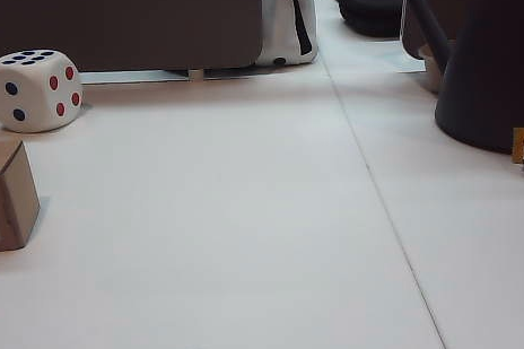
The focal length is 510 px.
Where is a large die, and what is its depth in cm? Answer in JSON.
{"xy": [34, 95], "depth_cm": 59.3}
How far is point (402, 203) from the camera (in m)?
0.447
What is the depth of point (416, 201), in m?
0.448
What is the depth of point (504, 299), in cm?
33.8
